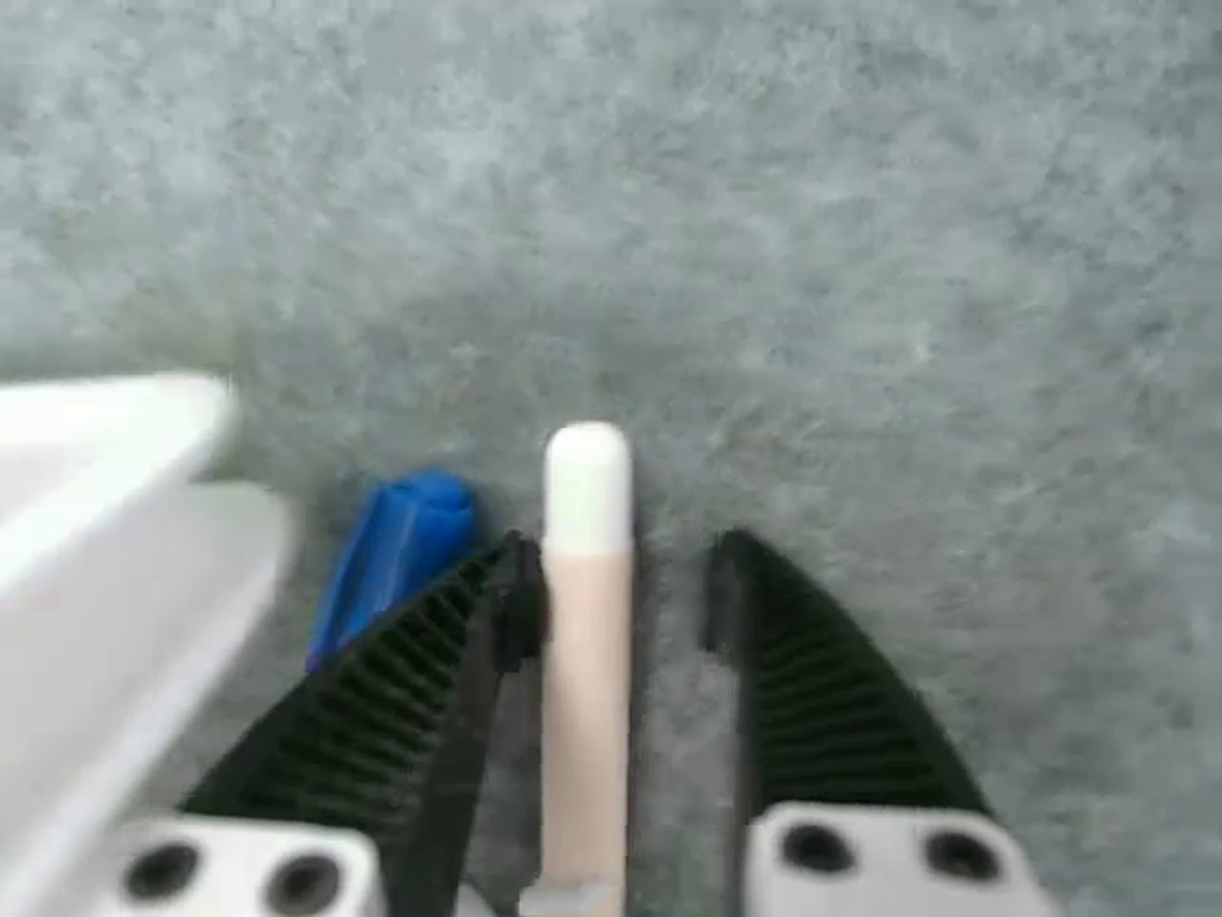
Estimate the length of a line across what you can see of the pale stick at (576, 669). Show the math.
True span ~ 1.2 cm
Opposite edges: (542, 668), (630, 672)
Apparent span = sqrt((630 - 542)**2 + (672 - 668)**2) = 88 px
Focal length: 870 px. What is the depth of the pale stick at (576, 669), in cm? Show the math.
Distance from the camera = focal length * true span / apparent span = 870 * 1.2 / 88 = 11.9 cm
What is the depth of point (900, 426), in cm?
11.0
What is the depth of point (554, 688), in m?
0.114
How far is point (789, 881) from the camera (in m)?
0.071
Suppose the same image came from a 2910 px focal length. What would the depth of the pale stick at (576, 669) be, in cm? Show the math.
Distance from the camera = focal length * true span / apparent span = 2910 * 1.2 / 88 = 39.7 cm
